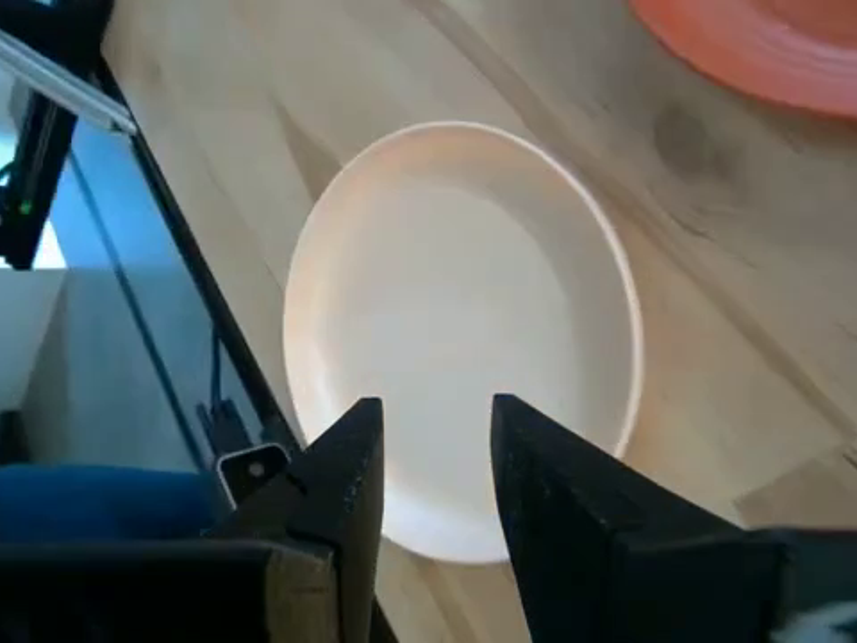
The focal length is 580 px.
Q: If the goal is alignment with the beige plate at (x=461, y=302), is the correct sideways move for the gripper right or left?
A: right
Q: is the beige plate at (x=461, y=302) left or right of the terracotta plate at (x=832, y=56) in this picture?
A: left
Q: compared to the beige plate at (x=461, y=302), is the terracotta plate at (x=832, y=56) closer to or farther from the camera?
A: closer
